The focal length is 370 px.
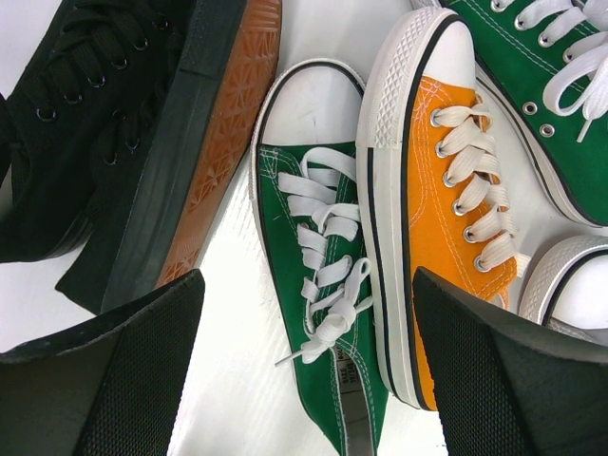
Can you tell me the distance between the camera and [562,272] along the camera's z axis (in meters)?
0.25

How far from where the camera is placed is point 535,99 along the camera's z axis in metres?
0.23

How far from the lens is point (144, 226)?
0.643ft

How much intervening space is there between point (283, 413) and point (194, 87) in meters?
0.24

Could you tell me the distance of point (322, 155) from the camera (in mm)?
219

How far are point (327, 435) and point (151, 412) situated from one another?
0.17 metres

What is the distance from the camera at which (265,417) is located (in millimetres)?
292

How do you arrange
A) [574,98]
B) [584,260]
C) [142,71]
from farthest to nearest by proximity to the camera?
[584,260]
[142,71]
[574,98]

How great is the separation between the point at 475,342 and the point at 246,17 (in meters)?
0.17

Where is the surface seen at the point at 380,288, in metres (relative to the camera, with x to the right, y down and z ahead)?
(0.035, 0.029, 0.183)

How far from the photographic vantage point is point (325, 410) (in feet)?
0.78

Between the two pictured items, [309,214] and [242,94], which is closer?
[242,94]

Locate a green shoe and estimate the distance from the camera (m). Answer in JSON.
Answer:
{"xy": [318, 313], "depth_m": 0.212}

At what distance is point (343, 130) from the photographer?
8.58 inches

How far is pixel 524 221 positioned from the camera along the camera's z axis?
27.5 centimetres

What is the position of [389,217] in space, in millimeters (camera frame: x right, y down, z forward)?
(36, -6, 169)

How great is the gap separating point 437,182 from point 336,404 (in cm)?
14.8

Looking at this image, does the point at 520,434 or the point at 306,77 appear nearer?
the point at 520,434
